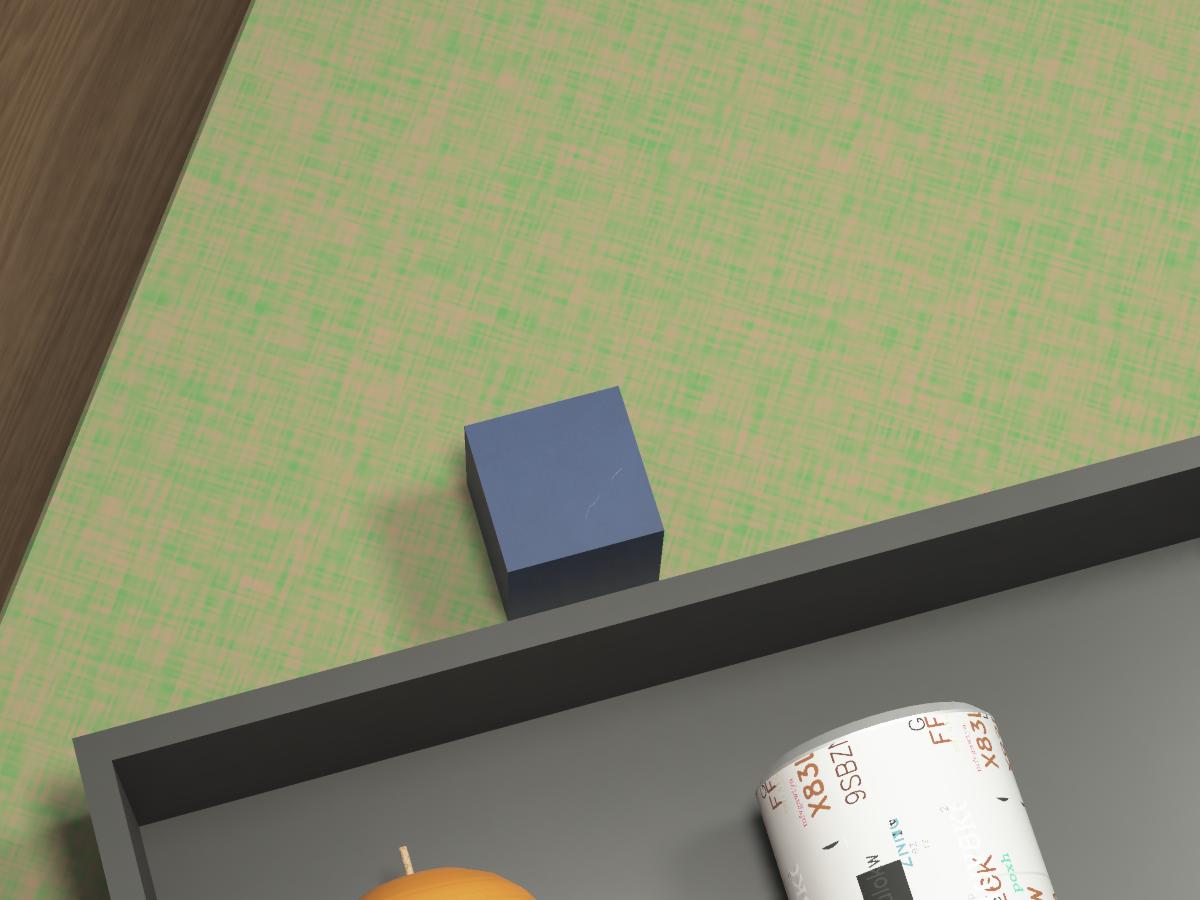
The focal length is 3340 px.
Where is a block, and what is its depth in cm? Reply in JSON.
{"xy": [563, 503], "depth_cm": 100.7}
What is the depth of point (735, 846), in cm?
101.6
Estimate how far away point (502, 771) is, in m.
1.023
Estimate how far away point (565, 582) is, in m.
1.023
